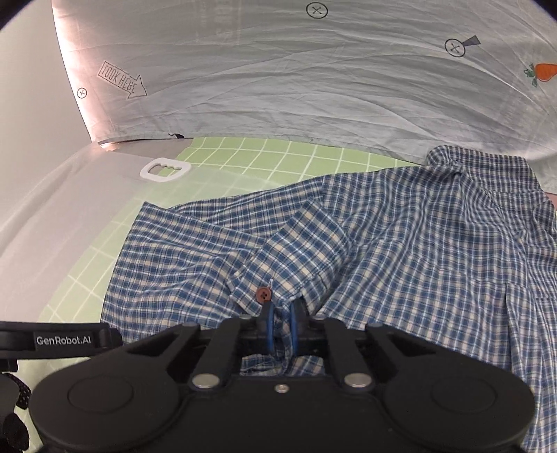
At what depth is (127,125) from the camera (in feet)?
1.503

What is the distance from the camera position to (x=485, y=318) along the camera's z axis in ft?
0.458

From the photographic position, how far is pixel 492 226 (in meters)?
0.205

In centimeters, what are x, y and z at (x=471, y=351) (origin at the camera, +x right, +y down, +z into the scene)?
(12.3, 7.2, 12.6)

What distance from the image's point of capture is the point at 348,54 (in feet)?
0.906

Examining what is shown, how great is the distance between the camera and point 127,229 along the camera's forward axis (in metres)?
0.266

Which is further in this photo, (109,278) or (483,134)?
(483,134)

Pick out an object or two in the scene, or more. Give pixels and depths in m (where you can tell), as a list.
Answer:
- reddish-brown button [263,293]
- carrot motif [543,72]
- wrinkled grey printed cloth [313,87]: 0.327 m

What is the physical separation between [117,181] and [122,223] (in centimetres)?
13.0

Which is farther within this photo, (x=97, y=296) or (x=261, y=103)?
(x=261, y=103)

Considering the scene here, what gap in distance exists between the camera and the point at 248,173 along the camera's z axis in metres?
0.321

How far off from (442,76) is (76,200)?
589 mm

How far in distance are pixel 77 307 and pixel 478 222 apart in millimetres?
424

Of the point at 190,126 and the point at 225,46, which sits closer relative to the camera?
the point at 225,46

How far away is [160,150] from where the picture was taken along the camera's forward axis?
40.9cm

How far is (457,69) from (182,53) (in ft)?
1.391

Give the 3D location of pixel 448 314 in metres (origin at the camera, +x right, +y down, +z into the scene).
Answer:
(0.116, 0.052, 0.152)

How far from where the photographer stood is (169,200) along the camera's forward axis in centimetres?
29.5
